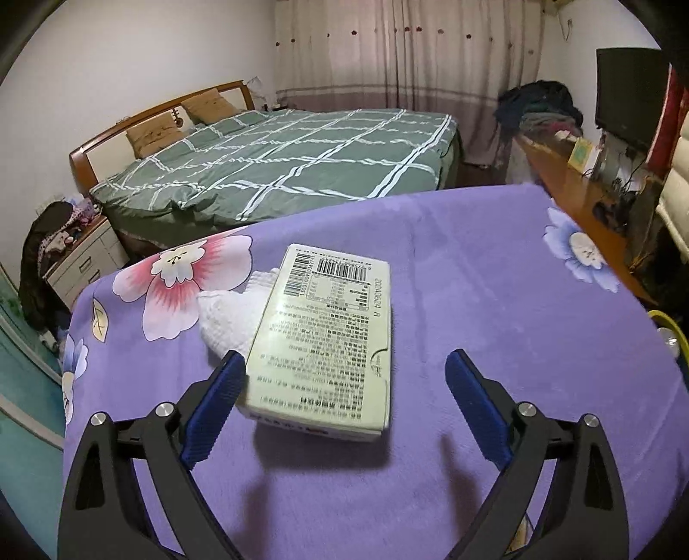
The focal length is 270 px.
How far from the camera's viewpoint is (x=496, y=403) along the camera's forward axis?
6.8cm

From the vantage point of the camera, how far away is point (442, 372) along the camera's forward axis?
15.2 centimetres

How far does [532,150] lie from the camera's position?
44.56 inches

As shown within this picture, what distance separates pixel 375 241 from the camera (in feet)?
0.75

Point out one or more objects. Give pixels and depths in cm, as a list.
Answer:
- smooth cardboard box (327, 336): 13.8 cm
- bumpy white paper towel (223, 314): 16.8 cm

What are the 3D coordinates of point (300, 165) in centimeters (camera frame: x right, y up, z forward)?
(-15.2, 43.8, 90.1)

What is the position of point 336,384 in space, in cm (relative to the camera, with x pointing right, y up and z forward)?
(-0.2, -4.8, 12.1)

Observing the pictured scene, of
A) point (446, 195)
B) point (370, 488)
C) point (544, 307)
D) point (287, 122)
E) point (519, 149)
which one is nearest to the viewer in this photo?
point (370, 488)

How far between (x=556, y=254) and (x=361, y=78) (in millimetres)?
2898

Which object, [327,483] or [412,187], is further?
[412,187]

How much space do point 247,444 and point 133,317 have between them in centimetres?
16.4

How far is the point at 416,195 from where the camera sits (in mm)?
268

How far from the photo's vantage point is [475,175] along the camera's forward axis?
7.098ft

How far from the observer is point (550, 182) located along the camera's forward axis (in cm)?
79.1

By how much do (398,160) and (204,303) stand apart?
848 mm

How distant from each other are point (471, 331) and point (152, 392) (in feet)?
0.78

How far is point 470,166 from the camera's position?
230.2 centimetres

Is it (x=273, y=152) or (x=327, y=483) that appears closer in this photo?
(x=327, y=483)
